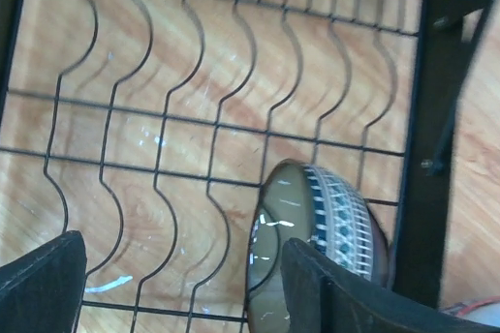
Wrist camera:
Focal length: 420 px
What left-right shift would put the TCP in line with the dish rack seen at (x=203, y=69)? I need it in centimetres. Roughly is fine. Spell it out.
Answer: One centimetre right
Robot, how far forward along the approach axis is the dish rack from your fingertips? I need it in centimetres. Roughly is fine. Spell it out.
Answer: Eighteen centimetres
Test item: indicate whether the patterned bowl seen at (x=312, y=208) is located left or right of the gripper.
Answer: Right
